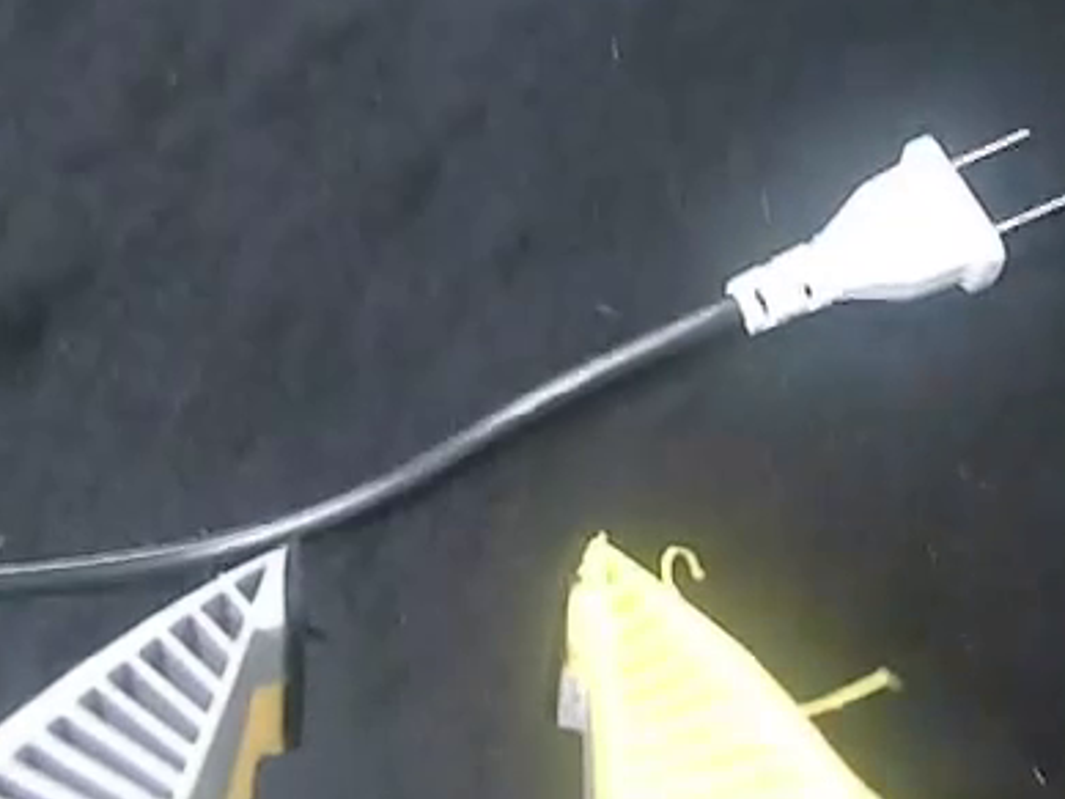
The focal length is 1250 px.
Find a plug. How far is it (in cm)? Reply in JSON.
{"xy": [915, 234], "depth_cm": 18.8}
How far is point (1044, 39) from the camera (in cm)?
20.5
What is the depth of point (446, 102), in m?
0.22
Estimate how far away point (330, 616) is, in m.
0.20
